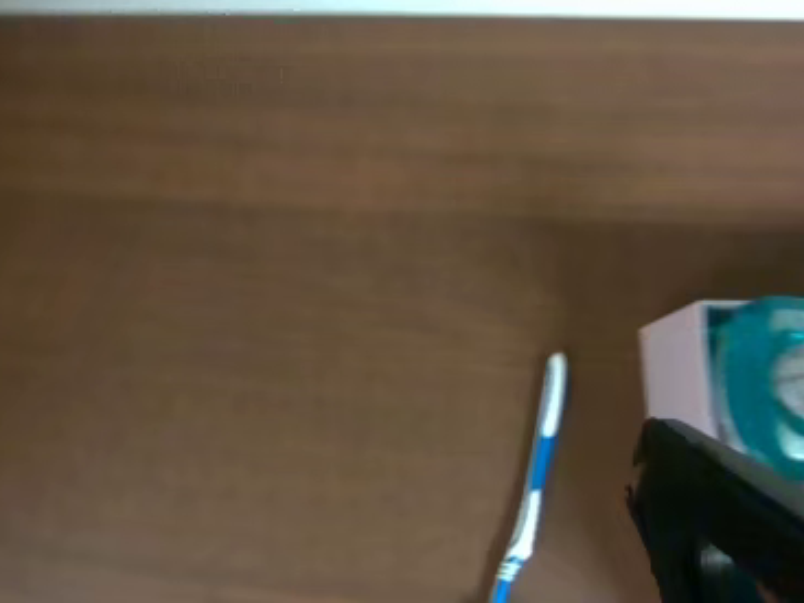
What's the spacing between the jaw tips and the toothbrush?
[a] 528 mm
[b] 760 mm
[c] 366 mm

[c]

